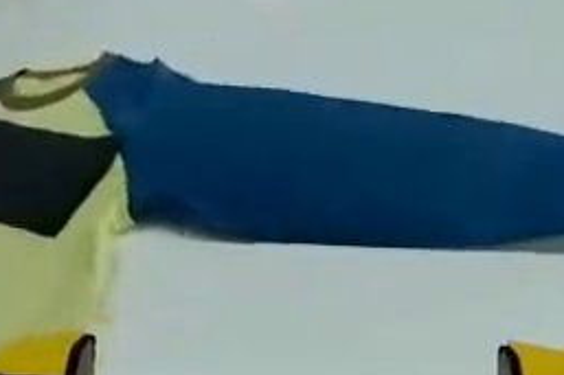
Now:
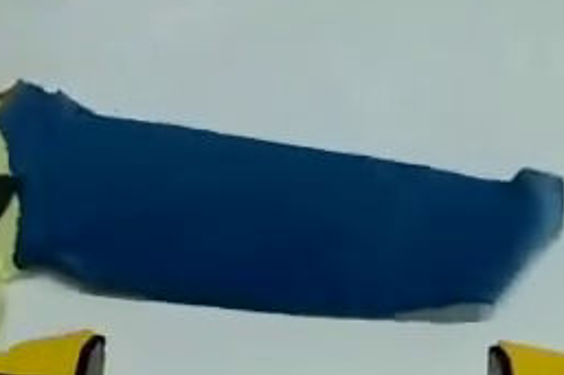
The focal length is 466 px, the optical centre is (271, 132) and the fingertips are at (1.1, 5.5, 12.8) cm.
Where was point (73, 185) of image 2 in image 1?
[178, 144]
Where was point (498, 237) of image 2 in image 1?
out of view
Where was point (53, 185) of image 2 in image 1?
[157, 145]
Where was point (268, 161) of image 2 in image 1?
[366, 120]
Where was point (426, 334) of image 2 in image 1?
[525, 267]
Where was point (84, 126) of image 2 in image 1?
[182, 91]
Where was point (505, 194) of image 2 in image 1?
out of view
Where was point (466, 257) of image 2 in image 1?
[553, 200]
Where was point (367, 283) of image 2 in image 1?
[469, 223]
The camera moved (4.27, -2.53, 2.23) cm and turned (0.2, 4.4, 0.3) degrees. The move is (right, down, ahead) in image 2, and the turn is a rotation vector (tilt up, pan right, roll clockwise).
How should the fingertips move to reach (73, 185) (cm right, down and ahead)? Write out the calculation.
Same point in image 1: (178, 144)
Lens distortion: too large to triangulate
Estimated depth: about 28.5 cm
Right of the camera: about -13.0 cm
Down from the camera: about 3.4 cm
Offset = (right, down, depth) - fingertips = (-13.0, 3.4, 28.5) - (1.1, 5.5, 12.8) = (-14.1, -2.1, 15.7) cm
Between the fingers? no
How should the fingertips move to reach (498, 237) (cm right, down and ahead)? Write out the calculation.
Same point in image 1: out of view, so can't triangulate
Estimated depth: about 21.4 cm
Right of the camera: about 11.6 cm
Down from the camera: about 5.4 cm
Offset = (right, down, depth) - fingertips = (11.6, 5.4, 21.4) - (1.1, 5.5, 12.8) = (10.5, -0.1, 8.6) cm
Between the fingers? no
